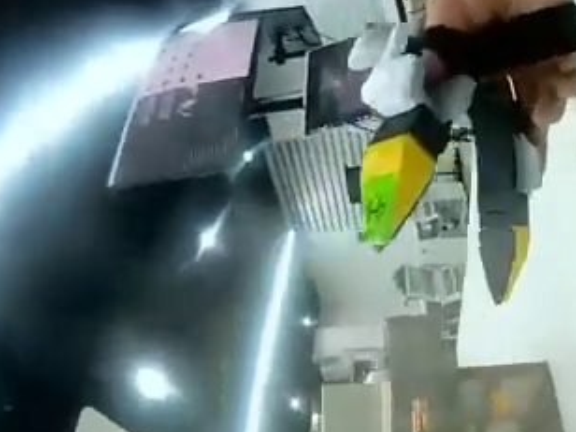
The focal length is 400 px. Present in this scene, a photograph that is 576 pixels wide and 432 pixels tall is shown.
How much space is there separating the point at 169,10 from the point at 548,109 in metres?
3.974

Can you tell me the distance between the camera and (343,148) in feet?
17.085

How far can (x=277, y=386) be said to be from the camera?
4.908 m

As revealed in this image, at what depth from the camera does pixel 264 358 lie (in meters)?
4.249

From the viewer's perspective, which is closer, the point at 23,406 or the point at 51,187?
the point at 23,406

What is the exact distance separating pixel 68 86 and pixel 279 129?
3.357 metres

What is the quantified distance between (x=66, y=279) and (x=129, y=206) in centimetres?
84.7

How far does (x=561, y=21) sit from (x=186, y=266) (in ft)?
11.589

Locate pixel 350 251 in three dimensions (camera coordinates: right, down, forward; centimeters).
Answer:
(94.4, 53.5, 590.3)

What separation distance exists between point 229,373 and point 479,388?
3727mm

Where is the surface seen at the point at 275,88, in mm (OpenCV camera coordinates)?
(-200, -1660, 4950)

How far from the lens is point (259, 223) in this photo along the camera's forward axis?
16.666 ft

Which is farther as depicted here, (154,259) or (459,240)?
(459,240)

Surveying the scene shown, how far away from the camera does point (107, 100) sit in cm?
271.7

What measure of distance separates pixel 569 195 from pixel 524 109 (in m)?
0.159

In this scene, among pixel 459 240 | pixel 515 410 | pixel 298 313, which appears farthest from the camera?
pixel 298 313

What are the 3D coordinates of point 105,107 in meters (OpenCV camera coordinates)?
(-1.379, -0.886, 2.700)

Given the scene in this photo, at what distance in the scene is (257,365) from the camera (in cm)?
417.0

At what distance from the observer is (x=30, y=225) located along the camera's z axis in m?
2.013

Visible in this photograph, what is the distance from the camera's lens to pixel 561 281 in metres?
0.325

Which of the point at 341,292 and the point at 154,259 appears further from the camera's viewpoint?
the point at 341,292

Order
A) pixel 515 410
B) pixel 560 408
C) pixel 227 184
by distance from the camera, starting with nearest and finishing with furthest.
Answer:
pixel 560 408
pixel 515 410
pixel 227 184

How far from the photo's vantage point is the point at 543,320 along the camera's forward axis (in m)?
0.377
